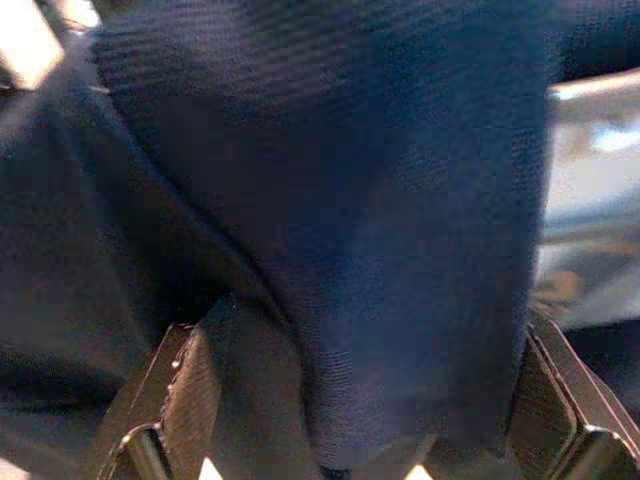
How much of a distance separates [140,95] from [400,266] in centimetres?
5.3

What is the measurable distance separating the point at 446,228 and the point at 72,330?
0.089 meters

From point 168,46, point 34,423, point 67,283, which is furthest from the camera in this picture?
point 34,423

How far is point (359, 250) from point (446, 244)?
0.61 inches

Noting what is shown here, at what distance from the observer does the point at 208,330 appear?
84 millimetres

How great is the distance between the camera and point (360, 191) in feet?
0.217

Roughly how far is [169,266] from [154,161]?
1.00 inches

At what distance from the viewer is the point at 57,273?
3.38 inches

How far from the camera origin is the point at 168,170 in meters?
0.072

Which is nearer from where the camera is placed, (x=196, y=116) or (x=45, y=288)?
(x=196, y=116)

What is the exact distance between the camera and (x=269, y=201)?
0.069 metres

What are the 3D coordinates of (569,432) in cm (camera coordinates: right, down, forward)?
(3.9, 3.1, 6.4)

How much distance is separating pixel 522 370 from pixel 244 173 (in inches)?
2.58

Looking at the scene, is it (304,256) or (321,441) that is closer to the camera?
(304,256)

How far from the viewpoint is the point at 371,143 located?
2.38 inches

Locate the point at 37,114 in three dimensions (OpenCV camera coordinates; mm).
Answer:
(-49, -22, 69)

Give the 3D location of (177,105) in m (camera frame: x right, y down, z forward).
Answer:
(-0.023, -0.021, 0.064)

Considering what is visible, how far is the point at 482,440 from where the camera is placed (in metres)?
0.099

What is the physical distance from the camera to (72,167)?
2.86 inches

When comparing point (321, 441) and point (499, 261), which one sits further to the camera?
point (321, 441)

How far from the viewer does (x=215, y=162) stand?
0.221 feet

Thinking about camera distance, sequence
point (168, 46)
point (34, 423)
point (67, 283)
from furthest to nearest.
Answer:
point (34, 423) > point (67, 283) > point (168, 46)

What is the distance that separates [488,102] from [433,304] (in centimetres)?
3.8
